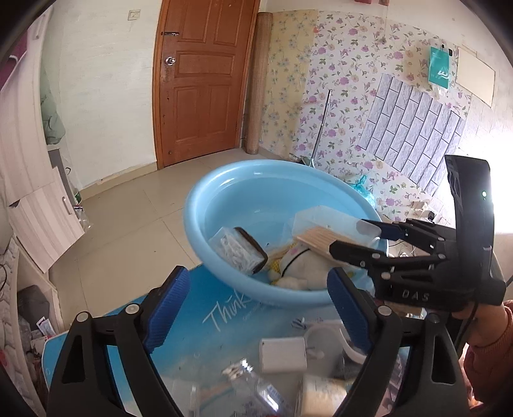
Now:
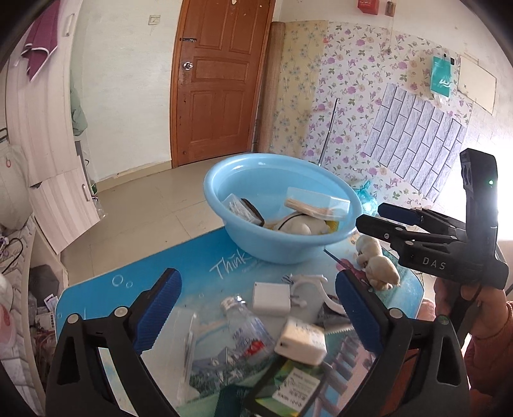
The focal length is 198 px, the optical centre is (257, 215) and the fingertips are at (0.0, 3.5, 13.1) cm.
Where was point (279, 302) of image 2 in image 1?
[293, 362]
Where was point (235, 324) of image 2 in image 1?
[244, 395]
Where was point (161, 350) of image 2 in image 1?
out of view
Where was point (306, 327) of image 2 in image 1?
[326, 389]
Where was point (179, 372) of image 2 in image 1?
out of view
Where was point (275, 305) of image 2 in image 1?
[289, 366]
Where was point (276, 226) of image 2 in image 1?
[283, 262]
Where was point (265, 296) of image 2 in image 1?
[275, 357]
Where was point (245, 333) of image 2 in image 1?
[257, 407]
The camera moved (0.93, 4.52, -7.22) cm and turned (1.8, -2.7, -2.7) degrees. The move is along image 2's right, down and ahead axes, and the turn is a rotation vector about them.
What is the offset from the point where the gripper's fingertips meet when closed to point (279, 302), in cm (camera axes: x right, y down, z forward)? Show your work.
Match in image 1: (293, 362)
Lens distortion: too large to triangulate
Estimated depth ≈ 21.5 cm
Right of the camera ≈ 2.6 cm
Down from the camera ≈ 10.3 cm
Offset = (right, down, depth) − fingertips = (2.6, 10.3, 21.5) − (0.0, 3.5, 13.1) = (2.6, 6.8, 8.4) cm
Between the fingers? no
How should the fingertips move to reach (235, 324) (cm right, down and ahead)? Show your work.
Match in image 1: (244, 395)
Lens distortion: too large to triangulate
Estimated depth ≈ 18.5 cm
Right of the camera ≈ -2.3 cm
Down from the camera ≈ 11.5 cm
Offset = (right, down, depth) − fingertips = (-2.3, 11.5, 18.5) − (0.0, 3.5, 13.1) = (-2.3, 8.0, 5.4) cm
Between the fingers? no
